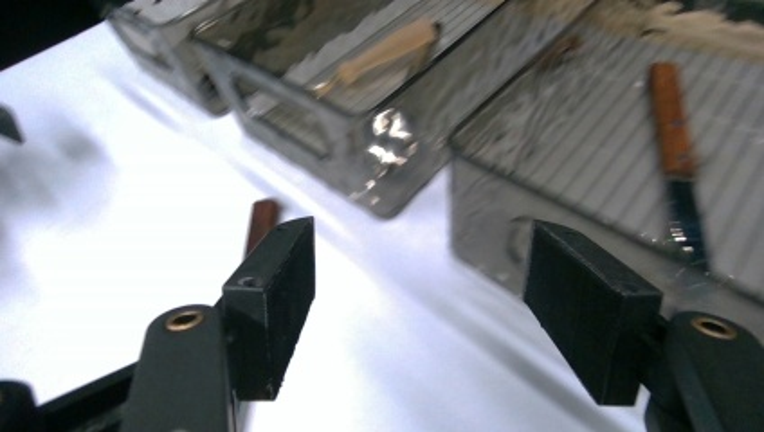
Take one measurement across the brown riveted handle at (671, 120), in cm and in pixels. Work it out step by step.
Actual size ≈ 1.5 cm
Endpoints: (657, 123), (685, 119)
Size in the image = √((685 - 657)² + (123 - 119)²) = 28 px
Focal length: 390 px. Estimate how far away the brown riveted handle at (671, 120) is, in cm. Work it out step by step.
Depth = focal length · actual size / size in the image = 390 · 1.5 / 28 = 20.9 cm
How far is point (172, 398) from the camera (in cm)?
5.0
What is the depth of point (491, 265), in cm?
18.3
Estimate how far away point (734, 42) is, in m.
0.26
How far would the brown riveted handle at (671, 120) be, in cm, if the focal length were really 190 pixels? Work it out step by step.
Depth = focal length · actual size / size in the image = 190 · 1.5 / 28 = 10.2 cm
